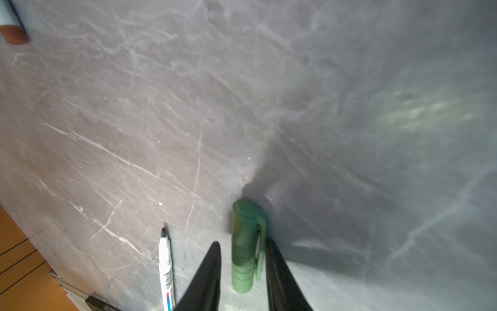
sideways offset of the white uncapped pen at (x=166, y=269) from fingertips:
Left by 6.4cm
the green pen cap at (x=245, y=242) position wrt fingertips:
Right by 0.0cm, up by 0.9cm, back by 0.2cm
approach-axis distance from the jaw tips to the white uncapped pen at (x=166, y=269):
2.5cm
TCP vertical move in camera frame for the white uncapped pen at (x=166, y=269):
Down
